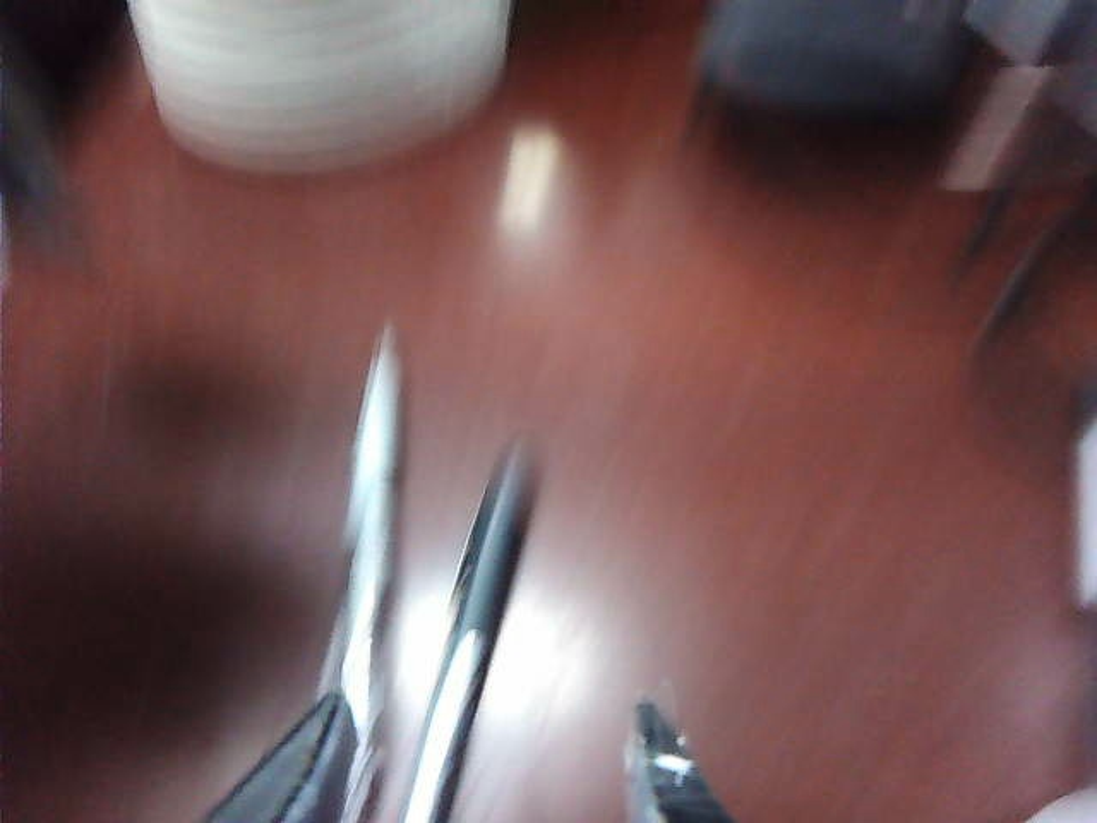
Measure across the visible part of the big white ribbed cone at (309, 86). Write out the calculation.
Physical size ≈ 15.1 cm
Edge pixels: (151, 86), (492, 86)
Apparent size = 492 - 151 = 341 px
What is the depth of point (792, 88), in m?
0.273
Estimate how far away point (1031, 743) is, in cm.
19.4
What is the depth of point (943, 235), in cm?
28.6
